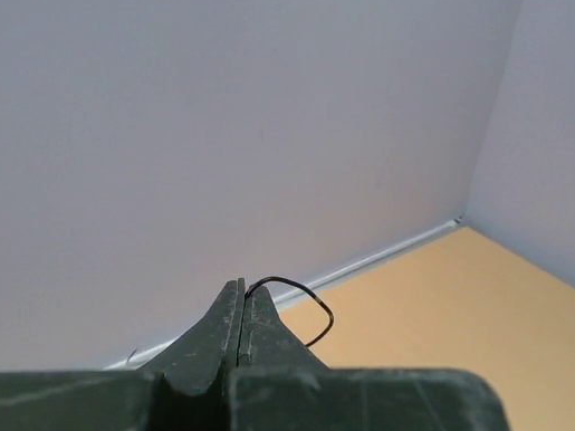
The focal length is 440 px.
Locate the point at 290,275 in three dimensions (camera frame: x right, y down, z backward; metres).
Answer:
(0.006, 0.115, -0.833)

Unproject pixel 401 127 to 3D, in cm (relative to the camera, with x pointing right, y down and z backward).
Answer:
(20.3, -15.6, -80.5)

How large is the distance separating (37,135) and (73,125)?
40mm

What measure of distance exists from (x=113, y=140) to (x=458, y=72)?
2.021 feet

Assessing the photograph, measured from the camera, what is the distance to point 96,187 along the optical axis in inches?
21.49

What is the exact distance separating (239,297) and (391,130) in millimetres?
717

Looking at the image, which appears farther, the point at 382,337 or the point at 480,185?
the point at 480,185

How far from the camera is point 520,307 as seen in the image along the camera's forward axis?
0.81 meters

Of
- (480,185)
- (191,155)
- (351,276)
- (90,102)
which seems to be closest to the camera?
(90,102)

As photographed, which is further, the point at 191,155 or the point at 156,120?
the point at 191,155

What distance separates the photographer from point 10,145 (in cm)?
47.0

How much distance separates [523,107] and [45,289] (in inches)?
35.18

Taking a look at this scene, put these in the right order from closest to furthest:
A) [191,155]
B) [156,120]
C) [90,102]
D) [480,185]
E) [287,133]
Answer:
[90,102] → [156,120] → [191,155] → [287,133] → [480,185]

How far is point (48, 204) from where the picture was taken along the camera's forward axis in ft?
1.71

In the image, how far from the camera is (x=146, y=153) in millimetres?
564

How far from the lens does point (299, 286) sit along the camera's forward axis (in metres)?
0.84

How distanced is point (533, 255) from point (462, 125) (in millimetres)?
314

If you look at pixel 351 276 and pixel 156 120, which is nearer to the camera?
pixel 156 120

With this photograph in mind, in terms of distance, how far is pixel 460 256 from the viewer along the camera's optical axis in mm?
933

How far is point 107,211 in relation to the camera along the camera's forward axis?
0.57 meters

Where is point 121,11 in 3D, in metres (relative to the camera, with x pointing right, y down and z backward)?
(-0.180, -0.220, -0.473)

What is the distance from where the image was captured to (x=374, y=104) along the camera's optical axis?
0.74 meters

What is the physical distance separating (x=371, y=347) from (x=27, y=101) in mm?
606
